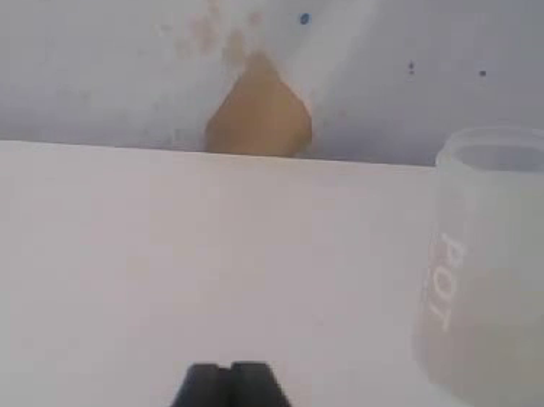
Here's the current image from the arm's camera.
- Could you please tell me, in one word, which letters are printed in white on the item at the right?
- POT
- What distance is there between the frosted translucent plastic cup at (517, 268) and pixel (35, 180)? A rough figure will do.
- Roughly 43 cm
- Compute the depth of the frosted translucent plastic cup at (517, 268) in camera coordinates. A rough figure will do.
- Roughly 37 cm
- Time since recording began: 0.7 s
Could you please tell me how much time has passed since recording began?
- It has been 0.7 s since recording began.
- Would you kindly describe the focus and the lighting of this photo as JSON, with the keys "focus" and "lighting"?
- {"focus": "slightly soft", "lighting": "bright"}
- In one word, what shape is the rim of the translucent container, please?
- Round
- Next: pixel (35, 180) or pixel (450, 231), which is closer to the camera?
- Pixel (450, 231)
